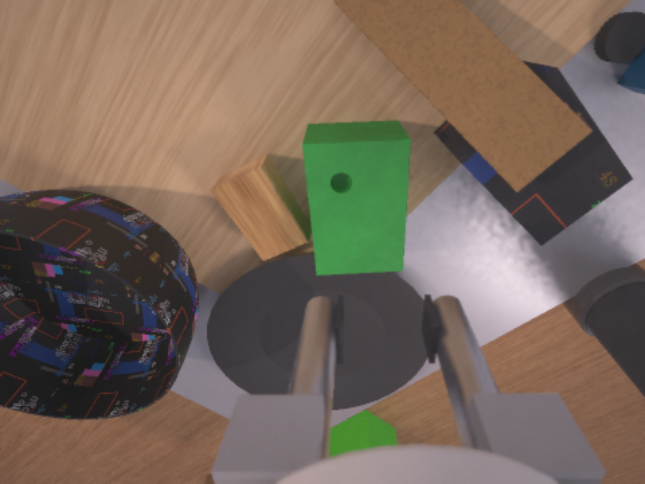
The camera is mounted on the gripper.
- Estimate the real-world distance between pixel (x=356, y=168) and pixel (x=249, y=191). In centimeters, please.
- 9.1 centimeters
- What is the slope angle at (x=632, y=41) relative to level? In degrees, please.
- 0 degrees
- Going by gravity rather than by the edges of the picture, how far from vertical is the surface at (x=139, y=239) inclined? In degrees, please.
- 7 degrees
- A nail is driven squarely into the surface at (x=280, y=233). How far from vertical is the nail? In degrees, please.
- 0 degrees
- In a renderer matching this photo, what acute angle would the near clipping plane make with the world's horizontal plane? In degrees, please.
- 32 degrees
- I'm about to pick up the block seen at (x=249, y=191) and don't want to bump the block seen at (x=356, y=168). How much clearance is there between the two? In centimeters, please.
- 0.6 centimeters
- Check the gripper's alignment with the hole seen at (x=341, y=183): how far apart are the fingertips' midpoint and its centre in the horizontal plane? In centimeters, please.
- 2.0 centimeters
